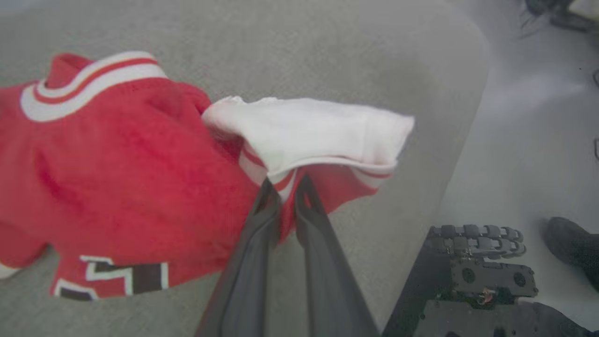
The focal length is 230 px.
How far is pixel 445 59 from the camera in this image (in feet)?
0.933

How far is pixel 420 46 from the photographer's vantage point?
0.283 m

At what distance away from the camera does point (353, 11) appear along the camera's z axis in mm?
277

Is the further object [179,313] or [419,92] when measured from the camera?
[419,92]

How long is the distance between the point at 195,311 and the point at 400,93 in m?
0.261

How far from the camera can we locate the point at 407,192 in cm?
20.5

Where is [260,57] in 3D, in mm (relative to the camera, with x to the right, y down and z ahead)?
(-35, -98, 214)

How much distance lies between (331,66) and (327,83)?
0.024 meters

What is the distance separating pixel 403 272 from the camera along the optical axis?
0.592 ft

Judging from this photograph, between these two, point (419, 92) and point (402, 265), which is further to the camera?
point (419, 92)

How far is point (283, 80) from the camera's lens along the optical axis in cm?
20.8

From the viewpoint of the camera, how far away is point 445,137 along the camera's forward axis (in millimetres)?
241

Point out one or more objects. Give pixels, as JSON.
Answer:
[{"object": "white sleeve", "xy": [309, 131]}]

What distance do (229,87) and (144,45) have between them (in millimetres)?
90

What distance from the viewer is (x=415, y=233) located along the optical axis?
194 millimetres

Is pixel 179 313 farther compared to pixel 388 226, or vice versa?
pixel 388 226

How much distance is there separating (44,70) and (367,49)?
0.301 m

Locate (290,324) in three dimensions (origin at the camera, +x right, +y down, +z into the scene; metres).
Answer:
(-0.004, 0.106, 0.147)
